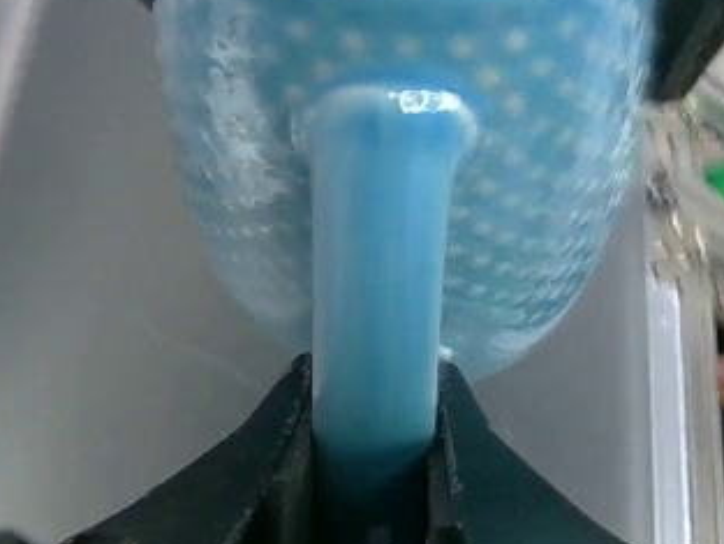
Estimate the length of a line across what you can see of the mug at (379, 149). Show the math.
Actual size ≈ 6.2 cm
Endpoints: (176, 149), (634, 149)
Apparent size = 634 - 176 = 458 px
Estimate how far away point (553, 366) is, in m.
0.518
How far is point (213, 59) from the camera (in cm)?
10.0
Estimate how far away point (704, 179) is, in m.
0.711
